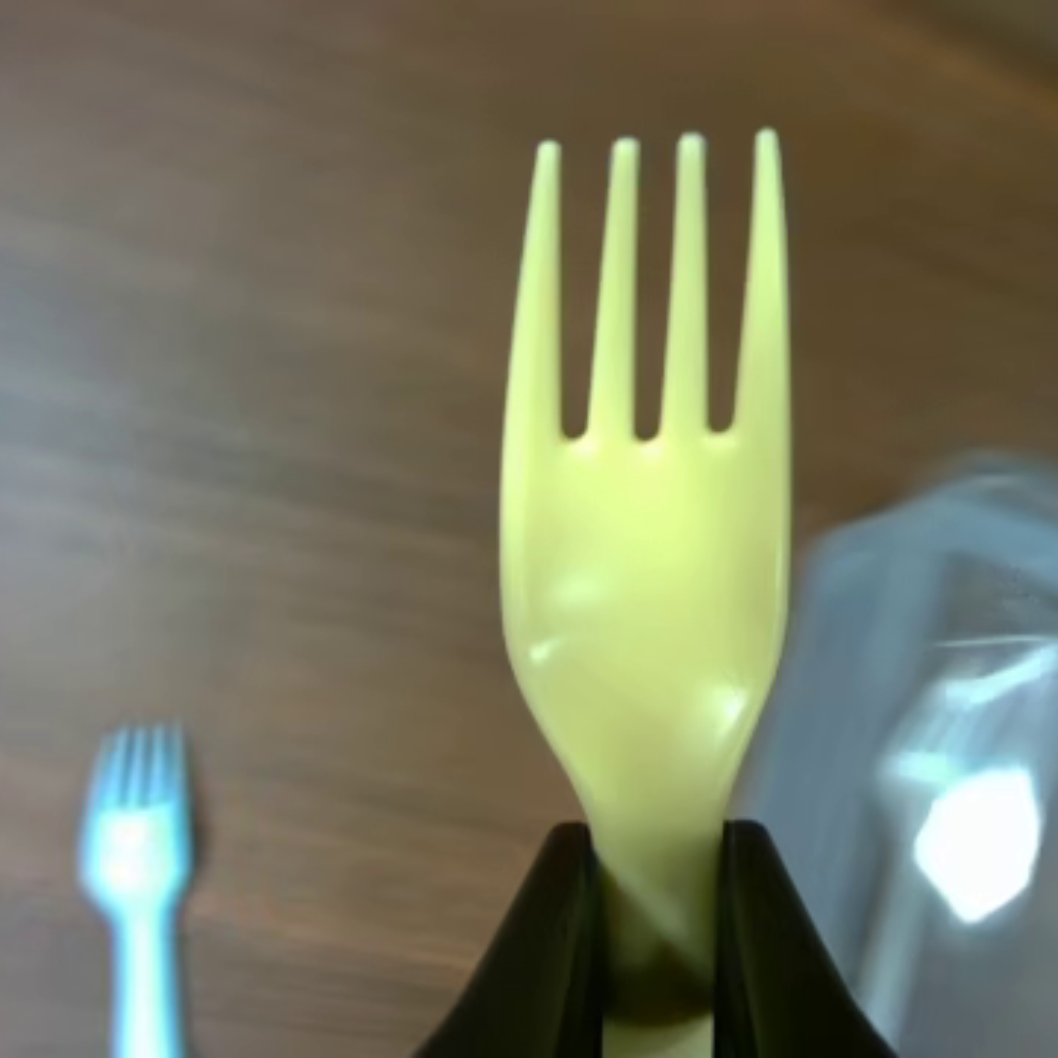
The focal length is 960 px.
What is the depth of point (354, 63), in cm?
31.4
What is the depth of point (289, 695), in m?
0.30
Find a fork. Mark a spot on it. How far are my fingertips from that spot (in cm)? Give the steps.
Where the fingertips would meet: pixel (657, 869), depth ≈ 9.5 cm
Fork: pixel (139, 833), depth ≈ 28.3 cm
Ahead = object depth − fingertip depth = 28.3 − 9.5 = 18.8 cm
Right of the fingertips ≈ -15.7 cm
Down from the fingertips ≈ 5.6 cm
Total distance = √(ahead² + right² + down²) = √(18.8² + (-15.7)² + 5.6²) = 25.1 cm
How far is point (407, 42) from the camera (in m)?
0.32
